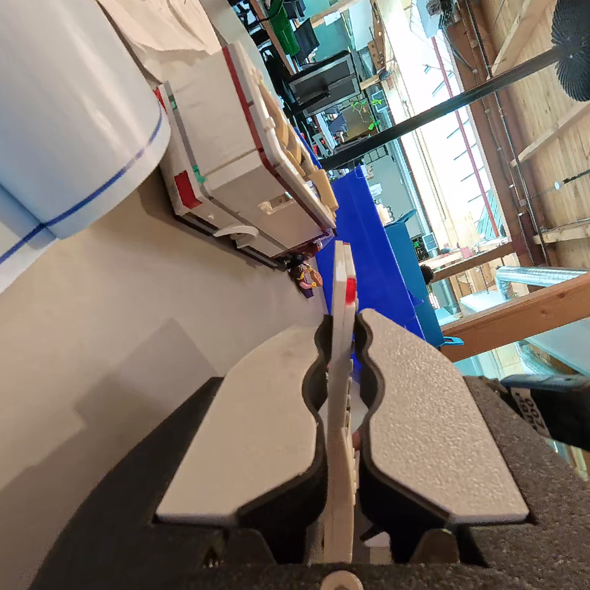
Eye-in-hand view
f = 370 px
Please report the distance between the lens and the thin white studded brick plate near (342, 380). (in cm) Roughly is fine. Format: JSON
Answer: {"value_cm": 12}
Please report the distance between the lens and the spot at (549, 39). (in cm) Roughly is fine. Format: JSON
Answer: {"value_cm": 418}
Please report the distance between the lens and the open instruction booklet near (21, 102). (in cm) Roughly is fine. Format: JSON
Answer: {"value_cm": 11}
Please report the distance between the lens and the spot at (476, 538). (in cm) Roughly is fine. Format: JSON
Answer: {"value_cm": 5}
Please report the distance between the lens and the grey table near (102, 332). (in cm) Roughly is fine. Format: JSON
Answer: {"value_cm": 14}
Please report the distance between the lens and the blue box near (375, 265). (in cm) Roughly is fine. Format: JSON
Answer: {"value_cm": 46}
